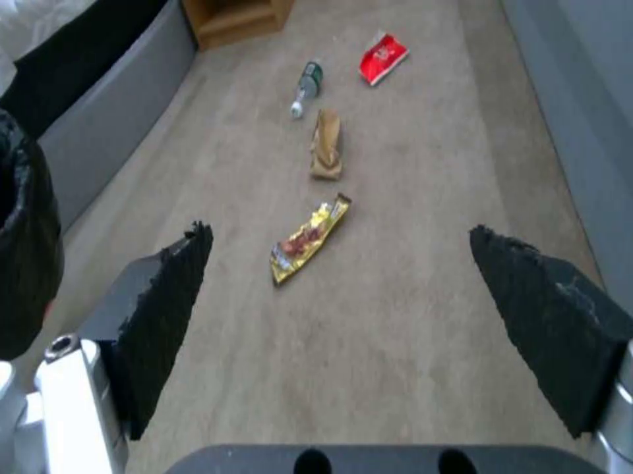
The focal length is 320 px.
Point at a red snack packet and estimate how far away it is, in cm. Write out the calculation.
Pixel: (386, 53)
Edges: (362, 74), (396, 40)
Size in pixels = √((396 - 362)² + (74 - 40)²) = 48 px
Real size ≈ 14.0 cm
Distance = focal length × real size / size in pixels = 320 × 14.0 / 48 = 93.3 cm
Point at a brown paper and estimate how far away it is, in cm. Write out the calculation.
Pixel: (326, 165)
Edges: (325, 178), (327, 109)
Size in pixels = √((327 - 325)² + (178 - 109)²) = 69 px
Real size ≈ 16.7 cm
Distance = focal length × real size / size in pixels = 320 × 16.7 / 69 = 77.4 cm
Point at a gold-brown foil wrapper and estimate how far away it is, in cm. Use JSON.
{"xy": [291, 254], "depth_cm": 64.1}
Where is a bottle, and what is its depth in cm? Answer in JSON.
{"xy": [308, 87], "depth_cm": 93.2}
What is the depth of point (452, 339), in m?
0.483
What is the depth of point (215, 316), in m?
0.624
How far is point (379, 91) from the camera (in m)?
0.893
